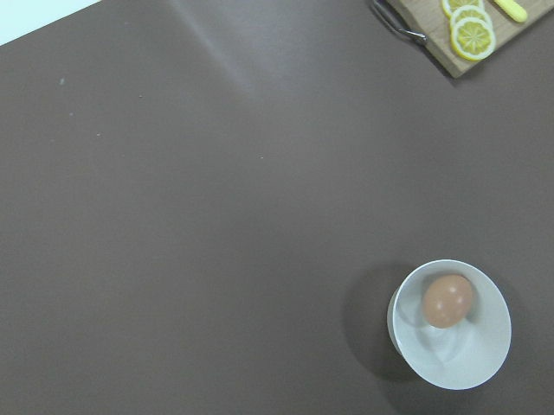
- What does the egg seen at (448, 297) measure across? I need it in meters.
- ~0.059 m
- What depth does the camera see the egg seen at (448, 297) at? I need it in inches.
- ~15.8 in
